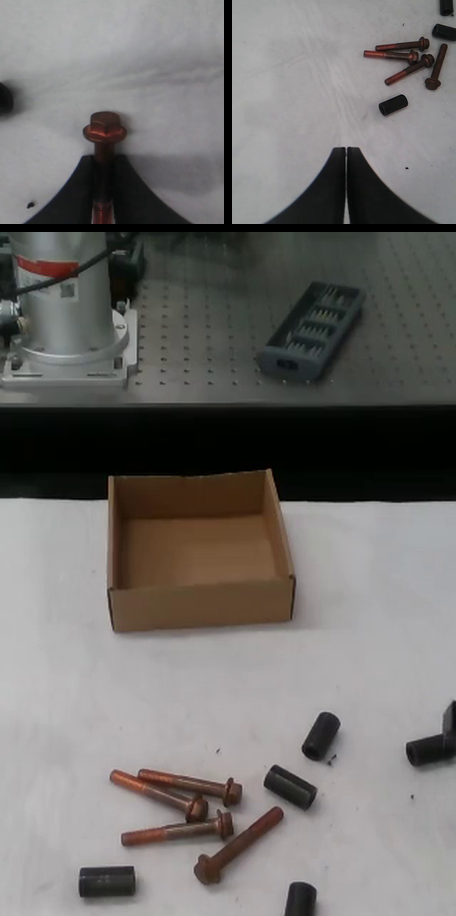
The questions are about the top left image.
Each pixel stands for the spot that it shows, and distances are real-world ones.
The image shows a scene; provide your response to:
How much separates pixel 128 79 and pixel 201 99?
35 mm

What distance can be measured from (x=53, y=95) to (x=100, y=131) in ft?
0.101

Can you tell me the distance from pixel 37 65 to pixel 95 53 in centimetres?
2.8

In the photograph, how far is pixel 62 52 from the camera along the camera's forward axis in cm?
10.6

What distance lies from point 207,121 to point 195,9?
0.050 metres

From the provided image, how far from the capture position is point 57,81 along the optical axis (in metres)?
0.110

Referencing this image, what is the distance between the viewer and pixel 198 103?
107 mm

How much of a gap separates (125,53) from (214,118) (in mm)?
51

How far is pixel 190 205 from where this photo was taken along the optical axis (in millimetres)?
121

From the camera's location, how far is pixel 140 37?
4.03 inches

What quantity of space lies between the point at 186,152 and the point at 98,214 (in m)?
0.053

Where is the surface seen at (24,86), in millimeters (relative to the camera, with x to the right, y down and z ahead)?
(-43, -13, 111)

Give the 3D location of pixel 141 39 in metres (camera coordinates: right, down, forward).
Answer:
(0.013, -0.032, 0.103)

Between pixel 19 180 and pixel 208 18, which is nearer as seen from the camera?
pixel 208 18

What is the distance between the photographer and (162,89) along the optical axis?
0.107 meters

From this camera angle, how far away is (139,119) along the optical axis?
11.1 centimetres

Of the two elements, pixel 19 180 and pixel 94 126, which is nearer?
pixel 94 126

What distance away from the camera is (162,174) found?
0.118 metres

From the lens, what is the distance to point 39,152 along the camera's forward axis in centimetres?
11.9

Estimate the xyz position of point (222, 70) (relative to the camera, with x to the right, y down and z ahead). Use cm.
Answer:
(4.9, -1.8, 10.3)
